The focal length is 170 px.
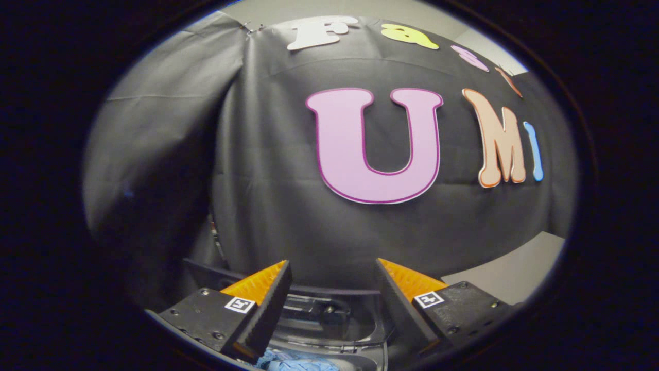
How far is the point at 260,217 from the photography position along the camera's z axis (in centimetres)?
37.7

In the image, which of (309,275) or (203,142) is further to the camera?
(309,275)

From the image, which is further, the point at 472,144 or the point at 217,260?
the point at 217,260

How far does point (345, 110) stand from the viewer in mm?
327

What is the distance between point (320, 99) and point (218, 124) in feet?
0.838

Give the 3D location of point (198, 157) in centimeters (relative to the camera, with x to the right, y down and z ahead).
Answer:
(-30.3, -8.8, 28.3)

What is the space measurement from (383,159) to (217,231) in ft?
1.435

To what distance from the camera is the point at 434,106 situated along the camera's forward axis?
280mm

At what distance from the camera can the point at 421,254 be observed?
344 millimetres

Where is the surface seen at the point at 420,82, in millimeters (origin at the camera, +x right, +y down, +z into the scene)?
(208, -302, 281)

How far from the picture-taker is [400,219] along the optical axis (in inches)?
13.62

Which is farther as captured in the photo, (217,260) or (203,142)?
(217,260)

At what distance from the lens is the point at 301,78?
0.333 metres

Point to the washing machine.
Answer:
[329,314]

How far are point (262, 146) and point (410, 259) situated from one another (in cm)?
47.3

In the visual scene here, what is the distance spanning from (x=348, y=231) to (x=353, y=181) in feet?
0.412

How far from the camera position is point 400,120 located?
310 mm

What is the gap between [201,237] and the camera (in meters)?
0.306
